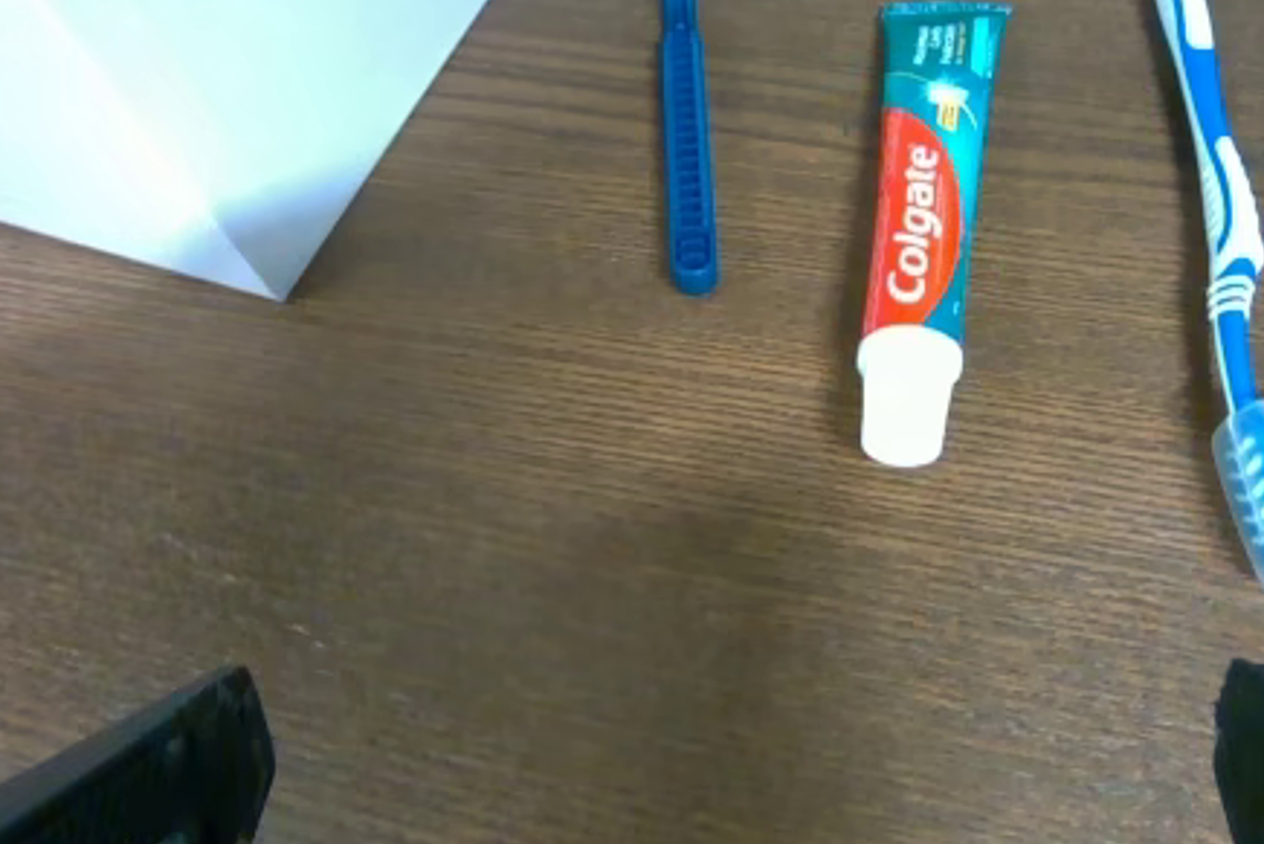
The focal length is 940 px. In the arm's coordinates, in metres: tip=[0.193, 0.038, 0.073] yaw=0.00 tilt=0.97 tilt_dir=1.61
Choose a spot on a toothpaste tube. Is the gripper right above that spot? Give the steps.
Toothpaste tube: pixel (943, 33)
Going straight down, the gripper lands at: (744, 815)
Gap right in the picture ≈ 0.054 m
Gap up in the picture ≈ 0.189 m
Picture right, in the arm's axes = (cos(yaw), sin(yaw)) = (cos(0.00), sin(0.00)) = (1.000, 0.000)
Picture up, in the arm's axes = (-sin(yaw), cos(yaw)) = (0.000, 1.000)
Move = gap right · picture right + gap up · picture up = 0.054 · (1.000, 0.000) + 0.189 · (0.000, 1.000) = (0.054, 0.189) m
Target = tip + move = (0.193, 0.038) + (0.054, 0.189) = (0.247, 0.227) m
Distance to move = √(0.054² + 0.189²) = 0.197 m
Lined up (within 0.02 m)? 0.197 ≥ 0.02, so no
